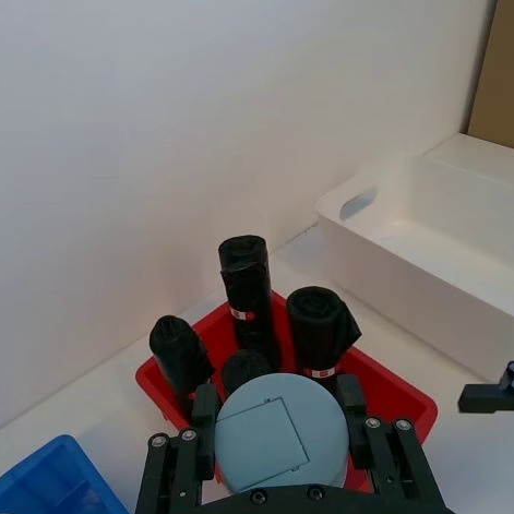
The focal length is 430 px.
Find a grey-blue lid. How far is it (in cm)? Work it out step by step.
Pixel: (282, 431)
Opposite edges: (215, 434), (346, 427)
Size in pixels = √((346 - 215)² + (434 - 427)²) = 131 px
Real size ≈ 4.9 cm
Distance = focal length × real size / size in pixels = 430 × 4.9 / 131 = 16.1 cm
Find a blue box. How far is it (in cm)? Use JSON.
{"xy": [56, 486], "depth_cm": 39.4}
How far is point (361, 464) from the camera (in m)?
0.155
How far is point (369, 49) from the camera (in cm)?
58.9
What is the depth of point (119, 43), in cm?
37.8
